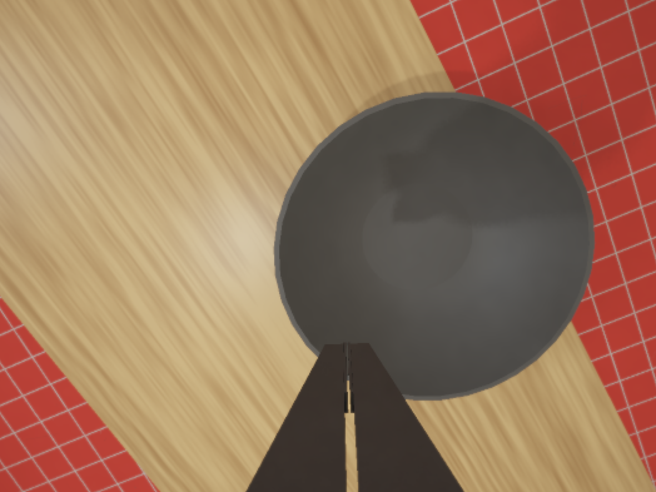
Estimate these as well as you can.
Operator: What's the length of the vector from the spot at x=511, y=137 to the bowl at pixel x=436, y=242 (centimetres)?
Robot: 8.3
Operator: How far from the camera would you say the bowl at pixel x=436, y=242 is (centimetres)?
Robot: 27.4
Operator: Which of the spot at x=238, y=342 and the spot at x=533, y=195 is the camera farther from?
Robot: spot at x=238, y=342
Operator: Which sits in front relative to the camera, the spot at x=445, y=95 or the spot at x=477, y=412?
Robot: spot at x=445, y=95
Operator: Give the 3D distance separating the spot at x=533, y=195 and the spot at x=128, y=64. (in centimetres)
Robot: 26.2
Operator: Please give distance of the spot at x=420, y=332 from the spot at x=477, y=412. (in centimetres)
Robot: 9.1
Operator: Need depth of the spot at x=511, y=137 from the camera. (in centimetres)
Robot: 22.2
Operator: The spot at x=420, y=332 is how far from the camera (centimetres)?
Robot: 27.7
